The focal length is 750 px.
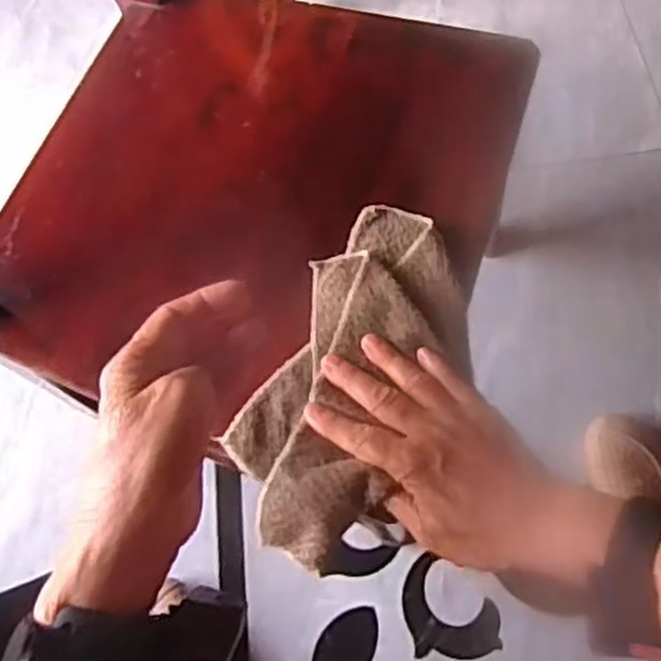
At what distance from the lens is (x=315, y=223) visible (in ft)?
1.873

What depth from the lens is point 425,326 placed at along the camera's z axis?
529 mm

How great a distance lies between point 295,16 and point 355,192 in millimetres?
191

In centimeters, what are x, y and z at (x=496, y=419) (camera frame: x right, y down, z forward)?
(10.6, 5.4, 48.5)

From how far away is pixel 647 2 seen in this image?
41.72 inches

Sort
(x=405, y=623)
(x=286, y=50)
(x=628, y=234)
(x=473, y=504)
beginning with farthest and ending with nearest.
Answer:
(x=628, y=234) → (x=405, y=623) → (x=286, y=50) → (x=473, y=504)

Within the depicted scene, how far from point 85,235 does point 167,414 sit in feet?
0.847

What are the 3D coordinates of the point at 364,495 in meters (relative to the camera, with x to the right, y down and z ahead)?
(0.023, 0.098, 0.491)

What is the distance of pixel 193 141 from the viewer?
2.012 ft

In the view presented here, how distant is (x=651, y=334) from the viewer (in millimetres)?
920

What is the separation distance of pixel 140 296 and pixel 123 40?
0.246m

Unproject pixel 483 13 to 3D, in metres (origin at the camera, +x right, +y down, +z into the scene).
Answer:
(0.228, -0.474, 1.051)

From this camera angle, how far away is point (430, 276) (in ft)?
1.782

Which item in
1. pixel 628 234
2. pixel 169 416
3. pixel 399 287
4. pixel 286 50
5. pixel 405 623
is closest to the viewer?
pixel 169 416

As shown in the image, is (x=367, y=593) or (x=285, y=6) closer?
(x=285, y=6)

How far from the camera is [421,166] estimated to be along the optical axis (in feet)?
1.882

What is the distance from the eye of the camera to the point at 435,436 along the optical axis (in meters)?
0.481

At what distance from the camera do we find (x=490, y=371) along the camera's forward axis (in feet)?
3.071

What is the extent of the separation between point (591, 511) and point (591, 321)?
21.77 inches

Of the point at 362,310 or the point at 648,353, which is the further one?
the point at 648,353

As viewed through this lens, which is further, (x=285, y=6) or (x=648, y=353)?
(x=648, y=353)

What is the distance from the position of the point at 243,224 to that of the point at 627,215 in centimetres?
60.0

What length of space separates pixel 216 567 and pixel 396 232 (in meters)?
0.484
